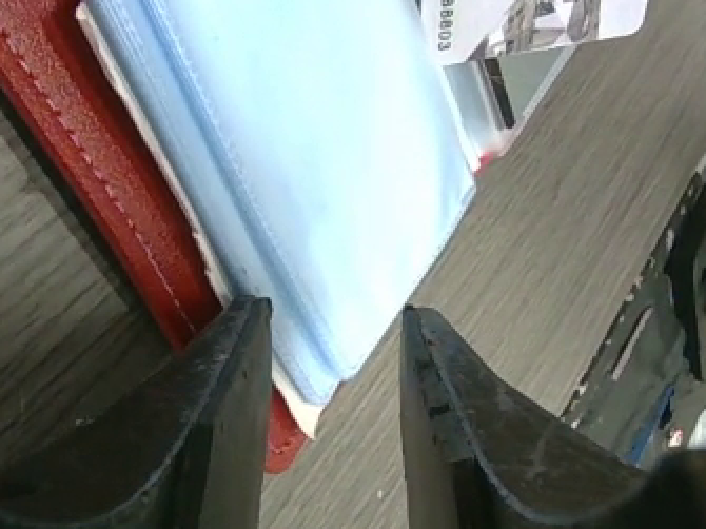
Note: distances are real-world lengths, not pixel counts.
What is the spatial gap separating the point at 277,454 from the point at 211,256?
4.1 centimetres

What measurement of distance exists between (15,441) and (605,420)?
0.234 meters

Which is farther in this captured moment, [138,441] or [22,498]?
[138,441]

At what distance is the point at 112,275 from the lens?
131mm

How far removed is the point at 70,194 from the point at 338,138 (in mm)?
49

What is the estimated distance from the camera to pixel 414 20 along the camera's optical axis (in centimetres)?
16.7

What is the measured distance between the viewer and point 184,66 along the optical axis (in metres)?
0.124

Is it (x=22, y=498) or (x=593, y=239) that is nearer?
(x=22, y=498)

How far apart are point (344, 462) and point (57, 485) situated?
0.388 feet

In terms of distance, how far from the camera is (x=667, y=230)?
1.113 feet

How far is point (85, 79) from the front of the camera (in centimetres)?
11.8

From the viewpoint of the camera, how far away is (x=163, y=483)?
7.5 cm

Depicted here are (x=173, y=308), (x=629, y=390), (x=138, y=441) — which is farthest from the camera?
(x=629, y=390)

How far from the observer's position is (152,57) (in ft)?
0.394

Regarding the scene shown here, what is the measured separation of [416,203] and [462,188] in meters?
0.018

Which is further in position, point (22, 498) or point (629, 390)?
point (629, 390)

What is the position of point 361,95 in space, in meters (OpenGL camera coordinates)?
(0.001, 0.030, -0.158)

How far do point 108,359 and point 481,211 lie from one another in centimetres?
11.3

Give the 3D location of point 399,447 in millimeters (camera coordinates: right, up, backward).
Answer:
(10, -41, -206)

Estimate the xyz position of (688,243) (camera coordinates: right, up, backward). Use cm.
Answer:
(12.8, 0.8, -34.9)

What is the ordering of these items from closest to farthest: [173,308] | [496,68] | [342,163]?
1. [173,308]
2. [342,163]
3. [496,68]

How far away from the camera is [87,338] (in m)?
0.130

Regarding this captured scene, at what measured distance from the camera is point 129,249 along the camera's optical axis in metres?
0.128
